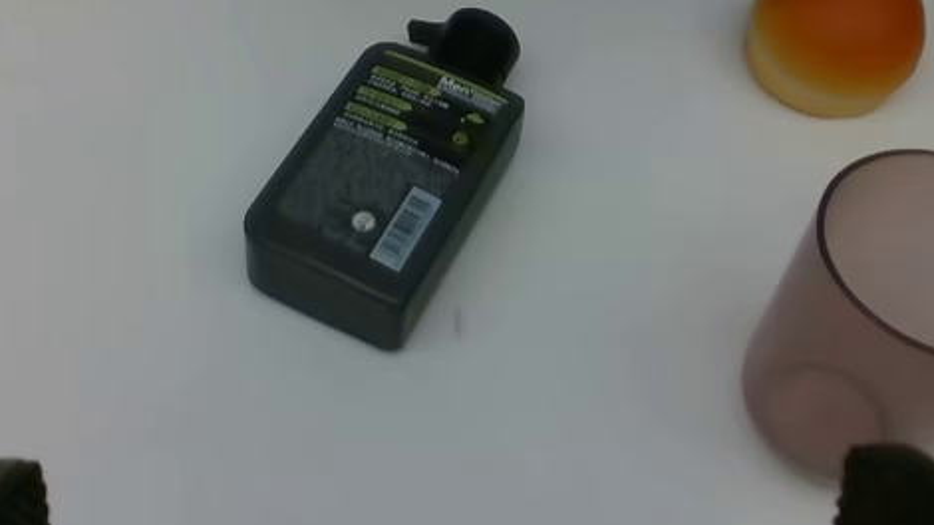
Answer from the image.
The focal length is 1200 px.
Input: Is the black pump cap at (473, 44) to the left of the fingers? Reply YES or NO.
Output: NO
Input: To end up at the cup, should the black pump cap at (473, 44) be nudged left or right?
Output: Right
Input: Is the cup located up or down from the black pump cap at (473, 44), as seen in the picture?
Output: Down
